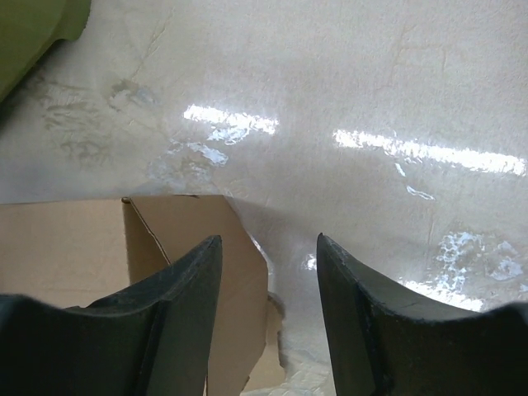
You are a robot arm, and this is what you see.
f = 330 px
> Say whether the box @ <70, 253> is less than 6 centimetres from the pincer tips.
no
